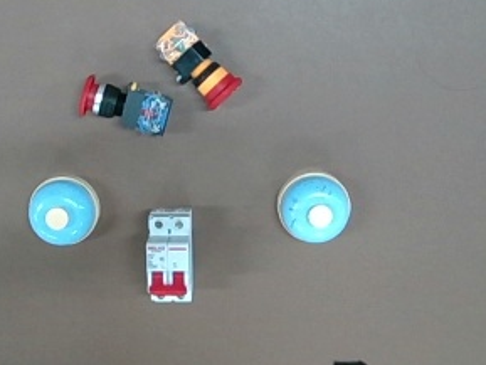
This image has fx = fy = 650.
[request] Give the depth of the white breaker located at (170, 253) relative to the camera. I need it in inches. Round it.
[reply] 21 inches
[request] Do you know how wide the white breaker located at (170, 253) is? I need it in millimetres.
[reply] 38 millimetres
